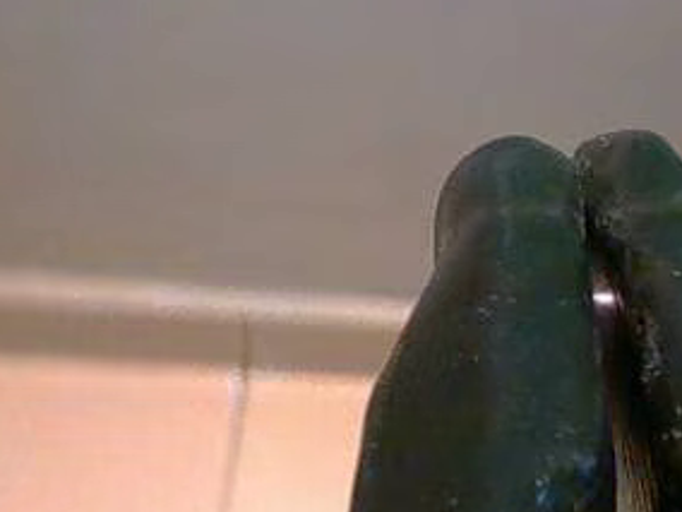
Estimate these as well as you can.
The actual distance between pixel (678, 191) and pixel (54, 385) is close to 98 cm.
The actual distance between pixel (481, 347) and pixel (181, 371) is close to 95 cm.
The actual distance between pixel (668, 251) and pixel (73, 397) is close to 97 cm.
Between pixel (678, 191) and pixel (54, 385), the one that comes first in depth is pixel (678, 191).
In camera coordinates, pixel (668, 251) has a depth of 7 cm.
